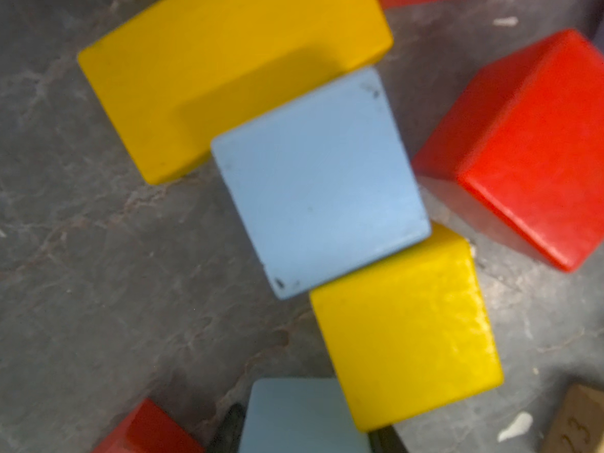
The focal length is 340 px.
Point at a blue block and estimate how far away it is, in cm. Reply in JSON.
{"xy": [315, 165], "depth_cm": 5.9}
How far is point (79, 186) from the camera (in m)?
0.088
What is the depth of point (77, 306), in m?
0.094
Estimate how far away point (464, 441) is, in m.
0.102
